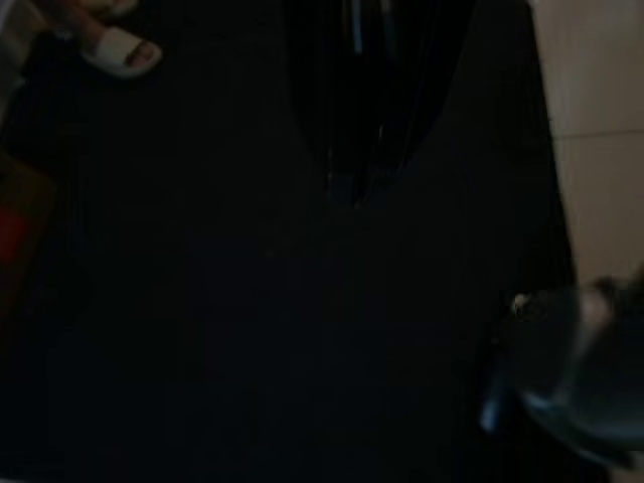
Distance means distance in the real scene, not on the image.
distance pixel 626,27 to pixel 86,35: 1200 mm
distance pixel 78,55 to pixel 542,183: 1186 mm
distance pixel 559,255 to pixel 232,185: 599 mm
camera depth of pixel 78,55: 1074 mm
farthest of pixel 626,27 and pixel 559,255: Pixel 626,27
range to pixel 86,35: 968 mm
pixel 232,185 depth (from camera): 807 mm
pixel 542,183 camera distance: 675 mm
